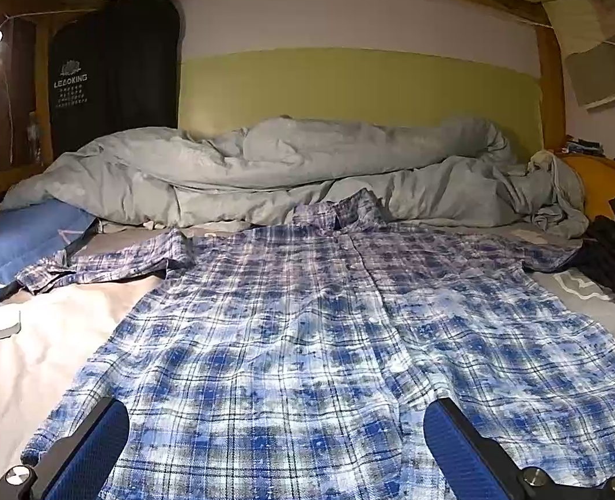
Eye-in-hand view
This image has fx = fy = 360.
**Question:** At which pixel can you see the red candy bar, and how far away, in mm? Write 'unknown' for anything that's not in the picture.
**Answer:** unknown

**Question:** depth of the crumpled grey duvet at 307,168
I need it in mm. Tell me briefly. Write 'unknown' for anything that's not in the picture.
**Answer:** Approximately 897 millimetres.

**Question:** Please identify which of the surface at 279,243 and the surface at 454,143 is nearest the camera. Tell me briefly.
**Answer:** The surface at 279,243, I think.

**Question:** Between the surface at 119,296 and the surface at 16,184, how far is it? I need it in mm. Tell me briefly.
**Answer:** roughly 898 millimetres

